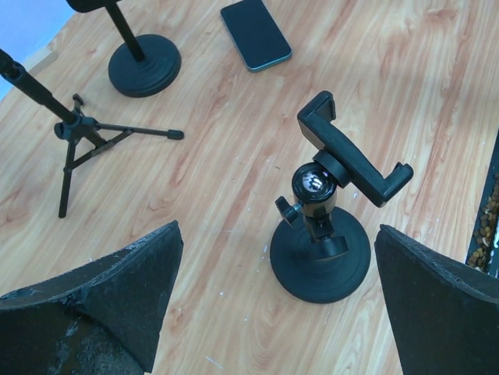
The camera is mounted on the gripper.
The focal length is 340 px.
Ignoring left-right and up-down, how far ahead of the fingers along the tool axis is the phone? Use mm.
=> 412 millimetres.
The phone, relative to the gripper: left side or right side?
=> Left.
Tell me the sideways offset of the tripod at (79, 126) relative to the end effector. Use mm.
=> Left 244 millimetres.
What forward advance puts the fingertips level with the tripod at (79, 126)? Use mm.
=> 233 millimetres.
